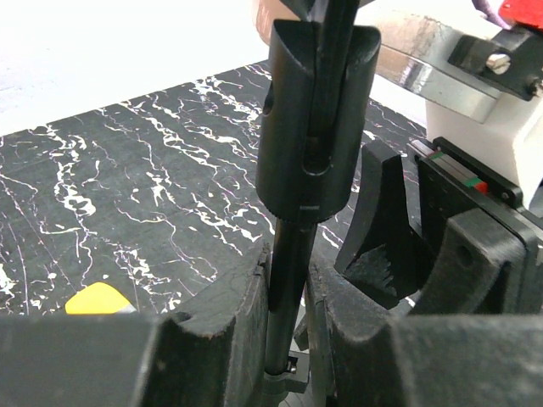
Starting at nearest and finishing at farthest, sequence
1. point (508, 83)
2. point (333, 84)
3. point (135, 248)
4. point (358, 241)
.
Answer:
point (333, 84) → point (508, 83) → point (358, 241) → point (135, 248)

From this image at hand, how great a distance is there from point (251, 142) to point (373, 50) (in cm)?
49.1

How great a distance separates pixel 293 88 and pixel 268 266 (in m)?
0.063

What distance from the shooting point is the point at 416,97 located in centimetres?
68.8

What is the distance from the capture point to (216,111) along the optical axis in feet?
1.995

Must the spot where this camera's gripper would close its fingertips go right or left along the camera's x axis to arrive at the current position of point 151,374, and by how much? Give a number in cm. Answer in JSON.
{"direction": "left", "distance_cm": 1.7}

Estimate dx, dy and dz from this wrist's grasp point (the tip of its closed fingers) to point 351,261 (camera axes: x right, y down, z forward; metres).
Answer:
(0.033, 0.009, 0.029)

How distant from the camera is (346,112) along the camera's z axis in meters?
0.079

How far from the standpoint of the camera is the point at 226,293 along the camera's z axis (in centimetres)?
9.2

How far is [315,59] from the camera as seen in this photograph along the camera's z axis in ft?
0.246

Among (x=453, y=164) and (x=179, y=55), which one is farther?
(x=179, y=55)

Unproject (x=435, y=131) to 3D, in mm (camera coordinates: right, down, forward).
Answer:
(70, -31, 153)

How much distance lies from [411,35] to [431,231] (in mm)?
90

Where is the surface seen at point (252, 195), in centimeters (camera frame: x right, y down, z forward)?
(-2.4, -1.0, 47.5)

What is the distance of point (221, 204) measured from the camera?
0.457 meters

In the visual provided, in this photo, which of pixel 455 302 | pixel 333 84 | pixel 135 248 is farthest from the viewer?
pixel 135 248

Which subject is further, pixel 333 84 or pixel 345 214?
pixel 345 214

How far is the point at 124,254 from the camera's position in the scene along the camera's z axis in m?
0.390

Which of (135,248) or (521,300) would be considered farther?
(135,248)

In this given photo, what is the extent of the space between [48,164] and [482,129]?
50.0 cm

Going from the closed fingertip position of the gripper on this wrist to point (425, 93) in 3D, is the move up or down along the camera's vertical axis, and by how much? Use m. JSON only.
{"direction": "up", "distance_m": 0.052}

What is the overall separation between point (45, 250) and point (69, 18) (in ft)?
1.071

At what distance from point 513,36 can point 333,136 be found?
0.216 feet

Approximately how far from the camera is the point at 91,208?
0.431 metres

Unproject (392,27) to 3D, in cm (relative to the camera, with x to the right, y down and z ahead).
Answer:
(3.8, -5.6, 11.4)

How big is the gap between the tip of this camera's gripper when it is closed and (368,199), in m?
0.049

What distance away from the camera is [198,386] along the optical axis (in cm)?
4.9
